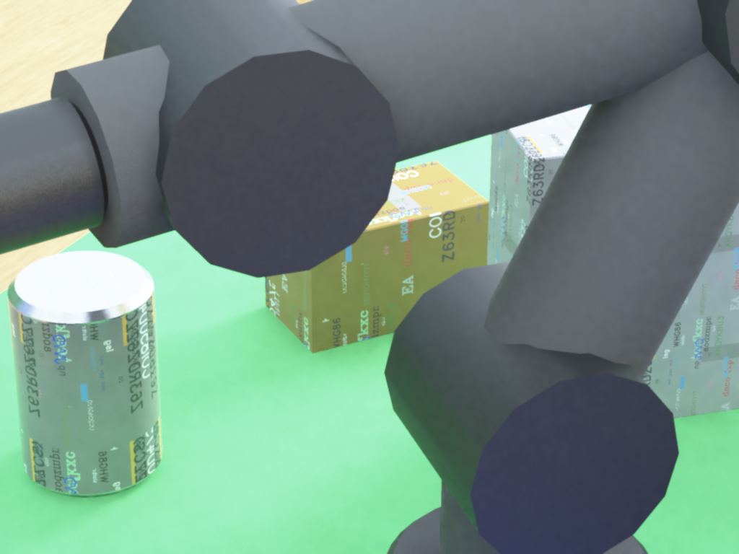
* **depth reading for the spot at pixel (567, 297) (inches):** 34.7
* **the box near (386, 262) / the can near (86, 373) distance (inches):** 9.1
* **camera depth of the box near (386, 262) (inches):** 47.7
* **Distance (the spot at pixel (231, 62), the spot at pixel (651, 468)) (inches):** 10.4
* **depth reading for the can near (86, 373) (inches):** 41.2
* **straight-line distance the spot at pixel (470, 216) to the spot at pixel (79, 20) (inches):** 117.3
